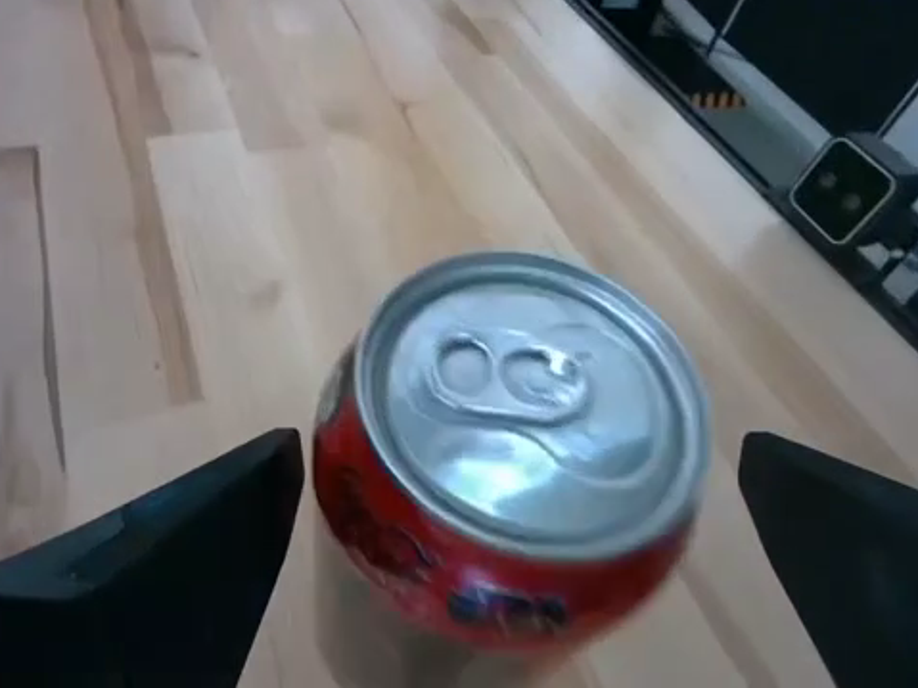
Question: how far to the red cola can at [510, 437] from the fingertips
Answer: 1.0 inches, roughly.

